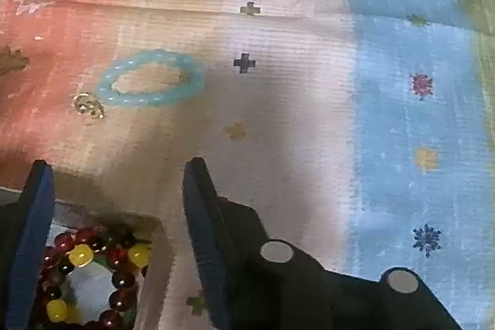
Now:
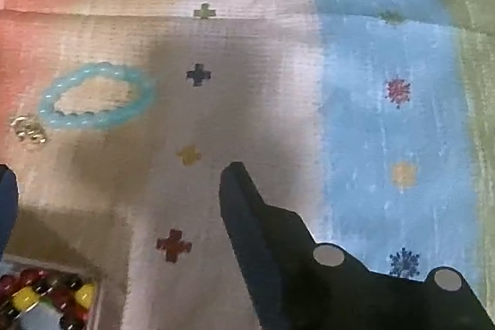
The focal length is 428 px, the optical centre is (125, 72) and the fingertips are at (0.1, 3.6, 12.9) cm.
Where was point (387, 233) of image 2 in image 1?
[411, 209]
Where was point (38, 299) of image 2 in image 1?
[92, 255]
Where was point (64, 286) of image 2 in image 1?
[117, 244]
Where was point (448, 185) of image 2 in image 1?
[467, 170]
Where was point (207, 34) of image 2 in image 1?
[253, 28]
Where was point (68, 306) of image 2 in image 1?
[121, 263]
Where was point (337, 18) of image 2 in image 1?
[369, 18]
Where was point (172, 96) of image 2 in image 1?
[220, 81]
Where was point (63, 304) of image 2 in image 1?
[116, 260]
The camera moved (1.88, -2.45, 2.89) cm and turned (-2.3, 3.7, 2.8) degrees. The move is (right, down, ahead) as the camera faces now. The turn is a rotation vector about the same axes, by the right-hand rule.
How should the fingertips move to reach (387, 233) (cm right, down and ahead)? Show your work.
Same point in image 1: (411, 209)
Lens distortion: too large to triangulate
Depth by eye ≈ 20.3 cm
Right of the camera ≈ 15.4 cm
Down from the camera ≈ 9.4 cm
Offset = (right, down, depth) - fingertips = (15.4, 9.4, 20.3) - (0.1, 3.6, 12.9) = (15.3, 5.8, 7.4) cm
If I closed now, would that point be between the fingertips? no
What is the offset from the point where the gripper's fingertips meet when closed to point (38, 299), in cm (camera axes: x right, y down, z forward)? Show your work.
Same point in image 1: (92, 255)
Lens distortion: too large to triangulate
Depth by eye ≈ 20.8 cm
Right of the camera ≈ -4.8 cm
Down from the camera ≈ 12.5 cm
Offset = (right, down, depth) - fingertips = (-4.8, 12.5, 20.8) - (0.1, 3.6, 12.9) = (-4.9, 8.9, 7.9) cm
If I closed now, would that point be between the fingertips? no
